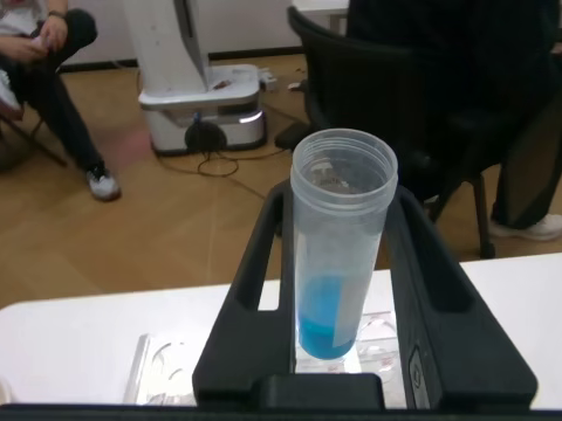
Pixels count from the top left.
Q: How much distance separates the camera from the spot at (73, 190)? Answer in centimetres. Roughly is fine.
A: Approx. 179 centimetres.
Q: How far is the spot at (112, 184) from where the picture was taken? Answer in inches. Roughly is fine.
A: Approx. 67 inches.
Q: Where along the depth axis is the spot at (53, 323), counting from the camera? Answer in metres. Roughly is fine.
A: Approx. 0.38 metres.
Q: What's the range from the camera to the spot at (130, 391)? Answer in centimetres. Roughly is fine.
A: Approx. 26 centimetres.
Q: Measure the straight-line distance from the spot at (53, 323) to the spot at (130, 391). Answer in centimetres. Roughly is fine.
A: Approx. 17 centimetres.
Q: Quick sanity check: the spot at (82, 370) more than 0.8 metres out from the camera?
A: No.
